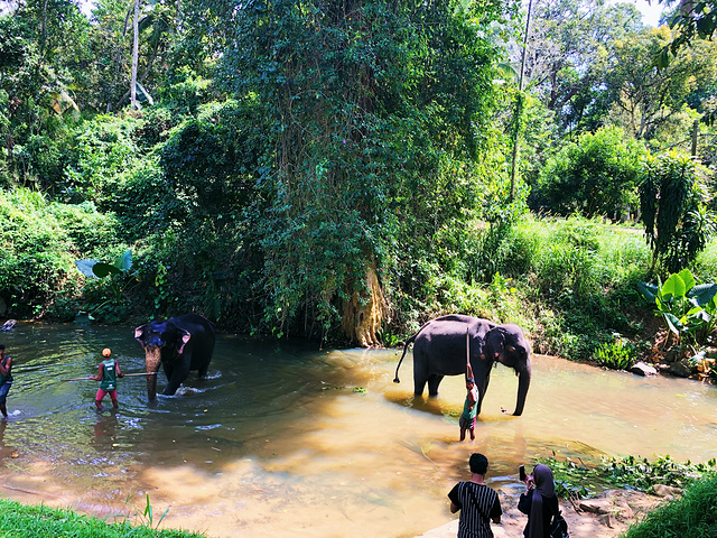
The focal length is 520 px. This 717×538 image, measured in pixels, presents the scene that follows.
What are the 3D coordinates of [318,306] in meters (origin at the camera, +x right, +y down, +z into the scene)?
(-0.88, 0.83, 11.57)

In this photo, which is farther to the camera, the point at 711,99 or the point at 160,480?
the point at 711,99

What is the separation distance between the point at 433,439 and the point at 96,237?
13.5 meters

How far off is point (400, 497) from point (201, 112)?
17041 mm

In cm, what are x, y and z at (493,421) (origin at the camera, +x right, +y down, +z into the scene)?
(220, 249, 849)

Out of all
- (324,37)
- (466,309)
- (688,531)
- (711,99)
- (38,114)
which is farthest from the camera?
(711,99)

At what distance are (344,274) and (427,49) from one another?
596cm

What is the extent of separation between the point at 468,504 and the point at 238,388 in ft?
22.4

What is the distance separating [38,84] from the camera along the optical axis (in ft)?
69.7

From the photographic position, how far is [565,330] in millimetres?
13969

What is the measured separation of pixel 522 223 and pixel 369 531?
12.9 metres

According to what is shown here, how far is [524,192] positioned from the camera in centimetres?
1708

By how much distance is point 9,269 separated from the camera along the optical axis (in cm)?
1445

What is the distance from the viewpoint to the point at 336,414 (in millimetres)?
8656

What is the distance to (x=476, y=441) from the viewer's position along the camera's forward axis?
301 inches

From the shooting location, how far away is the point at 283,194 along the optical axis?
11078 mm

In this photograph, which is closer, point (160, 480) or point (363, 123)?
point (160, 480)

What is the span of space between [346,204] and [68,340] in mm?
7748

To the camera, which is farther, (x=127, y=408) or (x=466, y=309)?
(x=466, y=309)

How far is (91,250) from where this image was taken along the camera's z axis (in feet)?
54.3

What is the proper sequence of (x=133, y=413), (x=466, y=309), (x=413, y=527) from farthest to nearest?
(x=466, y=309), (x=133, y=413), (x=413, y=527)

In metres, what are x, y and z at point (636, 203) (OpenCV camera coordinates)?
(9.43, -2.22, 17.67)

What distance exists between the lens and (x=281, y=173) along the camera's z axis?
36.7 feet
